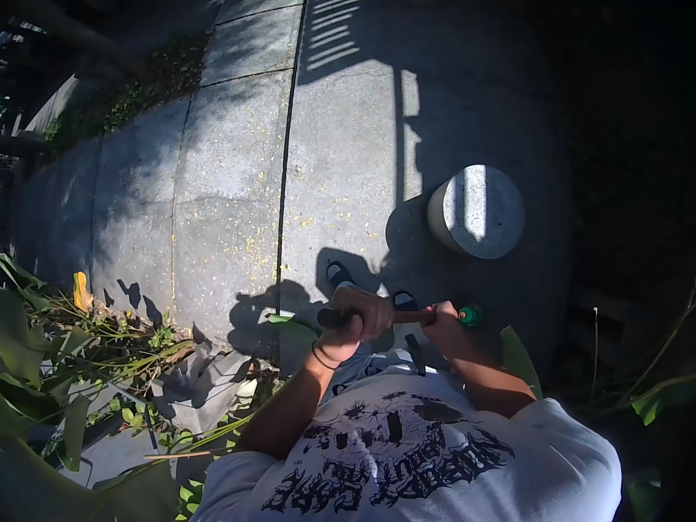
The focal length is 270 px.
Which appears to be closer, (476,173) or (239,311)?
(476,173)

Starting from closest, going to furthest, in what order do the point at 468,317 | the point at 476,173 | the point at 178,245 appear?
the point at 468,317, the point at 476,173, the point at 178,245

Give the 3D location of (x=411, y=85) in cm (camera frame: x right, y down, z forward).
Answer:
(40.8, -106.1, 133.5)

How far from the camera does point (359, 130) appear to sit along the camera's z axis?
140.1 cm

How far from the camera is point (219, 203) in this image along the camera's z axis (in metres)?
1.690

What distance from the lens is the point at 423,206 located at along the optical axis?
1.405 meters

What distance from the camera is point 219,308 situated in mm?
1771

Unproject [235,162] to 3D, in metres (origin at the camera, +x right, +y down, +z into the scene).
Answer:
(-0.776, -0.701, 1.663)

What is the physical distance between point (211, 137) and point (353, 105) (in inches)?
42.61

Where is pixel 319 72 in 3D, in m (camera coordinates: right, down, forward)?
(-0.147, -1.187, 1.375)

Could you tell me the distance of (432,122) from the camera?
135.9 cm

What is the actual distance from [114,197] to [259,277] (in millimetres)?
1756

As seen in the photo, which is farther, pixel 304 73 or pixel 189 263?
pixel 189 263

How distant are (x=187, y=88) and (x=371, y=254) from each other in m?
2.013

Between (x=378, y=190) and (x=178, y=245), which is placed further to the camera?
(x=178, y=245)

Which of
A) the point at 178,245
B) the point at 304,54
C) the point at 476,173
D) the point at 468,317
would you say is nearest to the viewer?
the point at 468,317

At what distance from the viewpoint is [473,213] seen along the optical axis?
3.307ft

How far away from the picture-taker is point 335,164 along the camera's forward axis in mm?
1426

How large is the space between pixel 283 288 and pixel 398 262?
0.672 meters

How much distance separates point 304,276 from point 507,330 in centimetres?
107.3

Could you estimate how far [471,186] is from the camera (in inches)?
39.18

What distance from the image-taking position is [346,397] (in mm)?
430

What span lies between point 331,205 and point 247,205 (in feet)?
2.024
